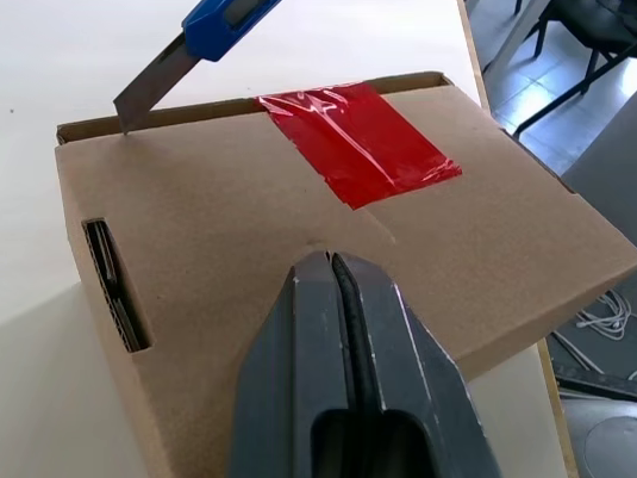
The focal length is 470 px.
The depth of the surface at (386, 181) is 0.136m.
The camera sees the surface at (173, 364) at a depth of 0.086m.
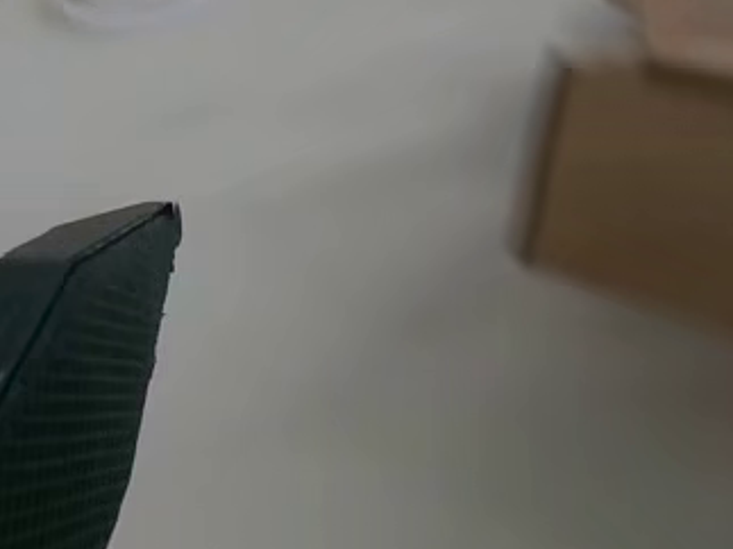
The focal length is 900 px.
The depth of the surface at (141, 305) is 0.094m.
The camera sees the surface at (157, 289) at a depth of 0.100m.
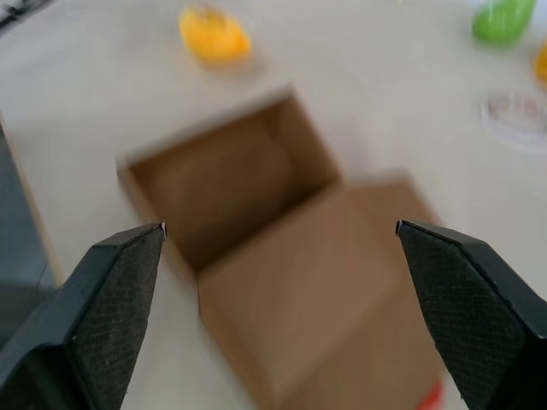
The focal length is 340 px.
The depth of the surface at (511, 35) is 0.519m.
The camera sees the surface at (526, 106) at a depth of 0.446m.
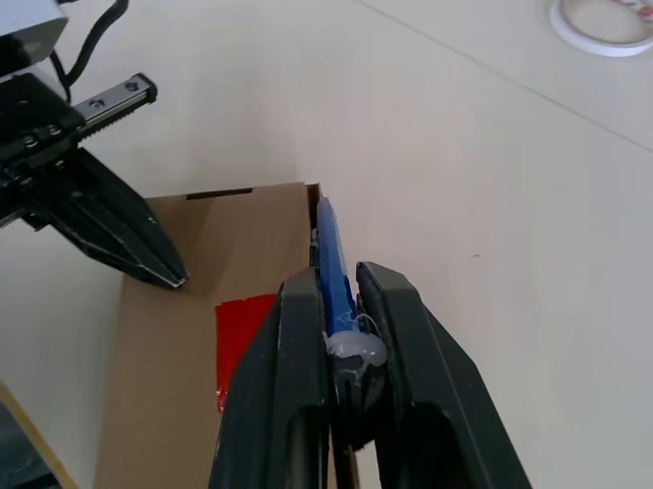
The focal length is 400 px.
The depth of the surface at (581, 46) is 0.314m.
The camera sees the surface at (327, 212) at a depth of 0.123m.
